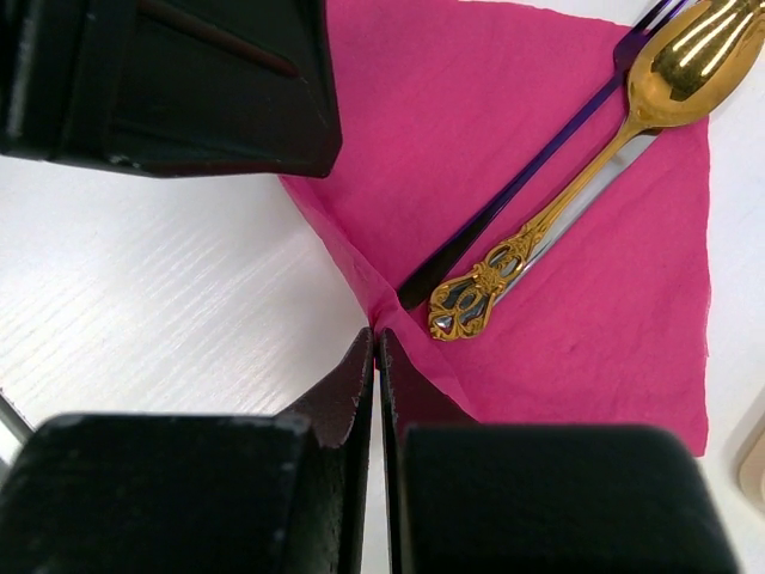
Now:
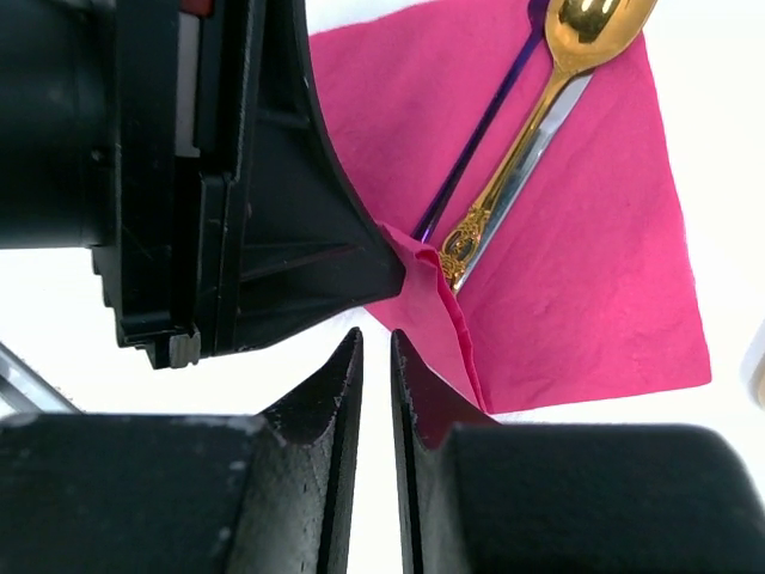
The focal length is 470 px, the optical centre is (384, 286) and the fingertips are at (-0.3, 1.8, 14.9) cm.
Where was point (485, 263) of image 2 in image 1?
[524, 286]
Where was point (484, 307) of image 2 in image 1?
[512, 332]
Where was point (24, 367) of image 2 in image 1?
out of view
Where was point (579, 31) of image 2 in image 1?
[672, 85]
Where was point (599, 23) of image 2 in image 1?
[694, 83]
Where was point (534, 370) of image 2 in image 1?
[553, 408]
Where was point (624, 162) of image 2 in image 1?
[669, 224]
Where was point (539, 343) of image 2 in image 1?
[559, 381]
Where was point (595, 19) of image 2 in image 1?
[691, 79]
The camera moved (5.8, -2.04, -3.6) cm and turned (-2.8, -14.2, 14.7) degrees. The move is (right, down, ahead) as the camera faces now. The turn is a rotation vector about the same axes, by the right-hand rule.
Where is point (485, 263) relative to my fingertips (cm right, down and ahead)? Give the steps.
Match in image 1: (524, 286)
Lens distortion: small
With the camera's turn undone = (524, 286) rotated by (2.8, 14.2, -14.7) degrees = (655, 206)
Shift in x = 655 - 485 = 170 px
Pixels from centre = 655 - 384 = 271 px
Depth = (focal length * move right - pixels from centre * move ahead) / shift = (470 * 5.8 - 271 * (-3.6)) / 170 = (2726 - (-975.6)) / 170 = 3701.6 / 170 = 21.8 cm
Right of the camera = (x - centre x) * depth / focal length = (485 - 384) * 21.8 / 470 = 4.7 cm
Down from the camera = (y - centre y) * depth / focal length = (263 - 286) * 21.8 / 470 = -1.1 cm
Offset = (right, down, depth) - fingertips = (4.7, -1.1, 21.8) - (-0.3, 1.8, 14.9) = (5.0, -2.9, 6.9) cm
If I closed now, would that point be between the fingertips? no
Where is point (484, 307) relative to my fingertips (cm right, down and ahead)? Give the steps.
Match in image 1: (512, 332)
Lens distortion: small
With the camera's turn undone = (512, 332) rotated by (2.8, 14.2, -14.7) degrees = (653, 259)
Shift in x = 653 - 484 = 169 px
Pixels from centre = 653 - 384 = 269 px
Depth = (focal length * move right - pixels from centre * move ahead) / shift = (470 * 5.8 - 269 * (-3.6)) / 169 = (2726 - (-968.4)) / 169 = 3694.4 / 169 = 21.9 cm
Right of the camera = (x - centre x) * depth / focal length = (484 - 384) * 21.9 / 470 = 4.7 cm
Down from the camera = (y - centre y) * depth / focal length = (307 - 286) * 21.9 / 470 = 1.0 cm
Offset = (right, down, depth) - fingertips = (4.7, 1.0, 21.9) - (-0.3, 1.8, 14.9) = (5.0, -0.8, 7.0) cm
If I closed now, would that point be between the fingertips? no
